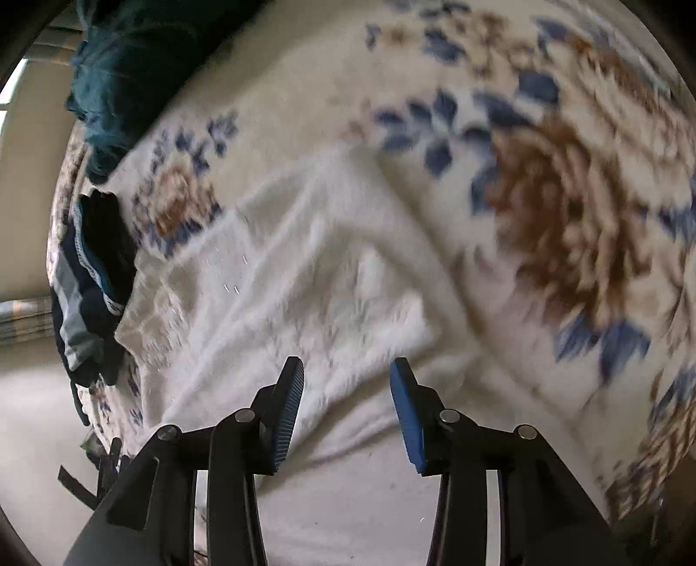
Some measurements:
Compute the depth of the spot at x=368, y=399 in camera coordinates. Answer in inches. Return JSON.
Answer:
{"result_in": 7.3}
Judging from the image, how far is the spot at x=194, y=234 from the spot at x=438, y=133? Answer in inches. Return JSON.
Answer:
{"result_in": 10.0}
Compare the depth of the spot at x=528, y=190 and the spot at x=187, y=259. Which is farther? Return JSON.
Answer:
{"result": "spot at x=187, y=259"}
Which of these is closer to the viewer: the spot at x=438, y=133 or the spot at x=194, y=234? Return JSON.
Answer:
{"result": "spot at x=438, y=133"}
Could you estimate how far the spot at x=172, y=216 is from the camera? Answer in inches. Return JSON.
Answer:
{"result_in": 10.2}
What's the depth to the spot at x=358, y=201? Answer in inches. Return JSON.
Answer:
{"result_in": 7.0}
